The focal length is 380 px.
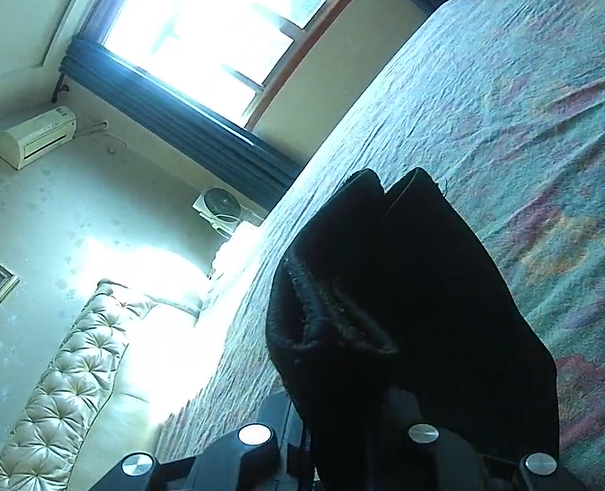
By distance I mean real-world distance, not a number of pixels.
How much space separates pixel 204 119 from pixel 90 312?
1.946 meters

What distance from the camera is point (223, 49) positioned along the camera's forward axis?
297.8cm

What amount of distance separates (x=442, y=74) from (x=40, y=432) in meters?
1.796

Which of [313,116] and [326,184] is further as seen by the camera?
[313,116]

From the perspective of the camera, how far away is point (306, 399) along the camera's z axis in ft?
0.275

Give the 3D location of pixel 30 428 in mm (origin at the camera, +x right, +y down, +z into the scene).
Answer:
(-1106, 688, 1101)

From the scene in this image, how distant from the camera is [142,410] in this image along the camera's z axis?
1393 millimetres

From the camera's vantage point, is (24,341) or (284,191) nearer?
(24,341)

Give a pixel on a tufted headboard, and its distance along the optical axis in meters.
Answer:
(61,391), 1.303 meters

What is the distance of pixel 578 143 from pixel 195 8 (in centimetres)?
340.2

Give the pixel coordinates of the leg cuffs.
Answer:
(389,310)

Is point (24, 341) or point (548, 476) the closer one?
point (548, 476)

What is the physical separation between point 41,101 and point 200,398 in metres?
3.362

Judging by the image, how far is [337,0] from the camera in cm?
262.4

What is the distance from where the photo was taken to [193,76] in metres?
3.109

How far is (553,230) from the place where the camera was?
289 mm

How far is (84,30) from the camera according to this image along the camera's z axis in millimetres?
2732

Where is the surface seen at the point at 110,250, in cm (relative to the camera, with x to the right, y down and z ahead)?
(-128.8, 1.4, 233.6)

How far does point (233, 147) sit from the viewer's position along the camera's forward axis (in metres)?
3.166
